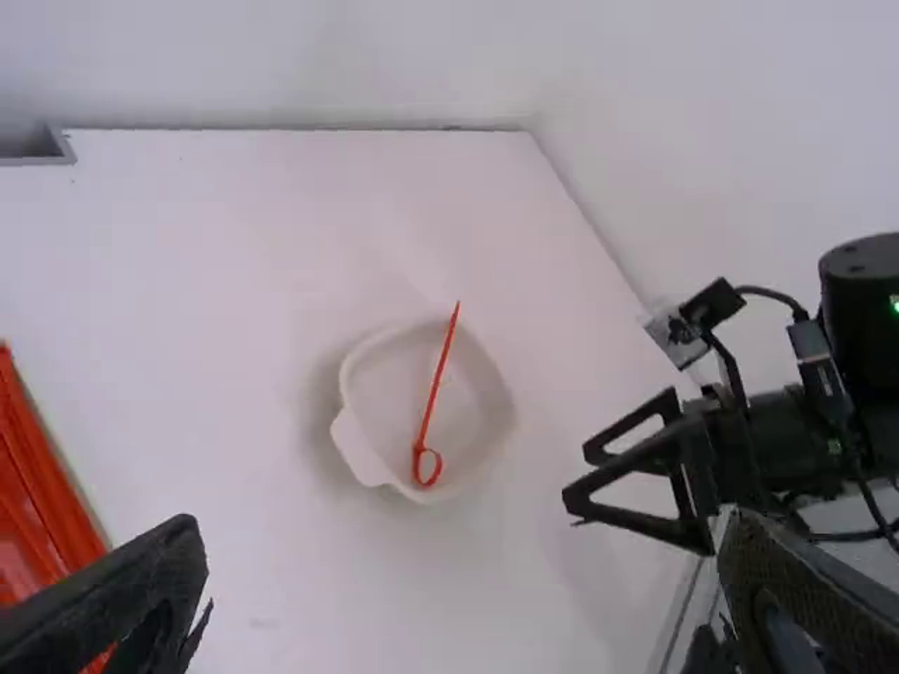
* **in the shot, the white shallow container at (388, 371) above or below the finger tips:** above
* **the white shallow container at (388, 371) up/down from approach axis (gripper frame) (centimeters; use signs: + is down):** 17
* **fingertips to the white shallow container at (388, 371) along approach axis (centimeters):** 37
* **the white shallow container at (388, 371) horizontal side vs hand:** left
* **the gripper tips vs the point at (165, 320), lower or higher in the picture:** lower
